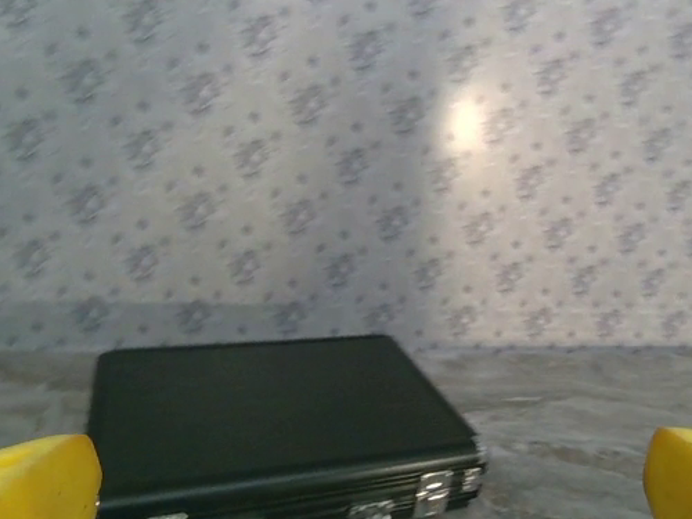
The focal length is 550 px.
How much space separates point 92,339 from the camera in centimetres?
64.9

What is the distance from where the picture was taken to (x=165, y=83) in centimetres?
57.7

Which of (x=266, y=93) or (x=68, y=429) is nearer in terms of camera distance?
(x=68, y=429)

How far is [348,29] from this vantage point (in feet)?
1.94

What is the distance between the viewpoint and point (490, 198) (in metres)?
0.69

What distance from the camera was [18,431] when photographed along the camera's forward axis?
0.48m

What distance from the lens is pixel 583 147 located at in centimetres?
68.8

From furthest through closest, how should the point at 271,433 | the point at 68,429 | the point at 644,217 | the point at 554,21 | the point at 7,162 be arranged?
the point at 644,217 > the point at 554,21 > the point at 7,162 > the point at 68,429 > the point at 271,433

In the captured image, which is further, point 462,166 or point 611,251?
point 611,251

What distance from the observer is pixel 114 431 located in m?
0.40

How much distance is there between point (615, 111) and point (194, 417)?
613 mm

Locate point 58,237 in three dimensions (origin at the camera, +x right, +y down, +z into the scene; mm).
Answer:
(-318, -25, 607)

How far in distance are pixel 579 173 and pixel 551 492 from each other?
0.41m

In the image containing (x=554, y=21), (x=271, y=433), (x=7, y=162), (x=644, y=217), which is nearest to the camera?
(x=271, y=433)

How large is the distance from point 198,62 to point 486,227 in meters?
0.40

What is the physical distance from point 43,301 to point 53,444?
2.023ft

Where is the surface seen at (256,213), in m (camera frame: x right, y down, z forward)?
(-0.104, -0.053, 0.638)

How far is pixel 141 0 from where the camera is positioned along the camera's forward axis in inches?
21.58

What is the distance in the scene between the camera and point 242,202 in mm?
631

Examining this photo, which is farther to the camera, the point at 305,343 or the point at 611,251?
the point at 611,251

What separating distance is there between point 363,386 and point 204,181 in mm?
296

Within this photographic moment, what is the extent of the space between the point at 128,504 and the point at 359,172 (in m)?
0.43

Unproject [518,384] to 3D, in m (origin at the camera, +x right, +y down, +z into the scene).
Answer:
(0.209, 0.151, 0.651)
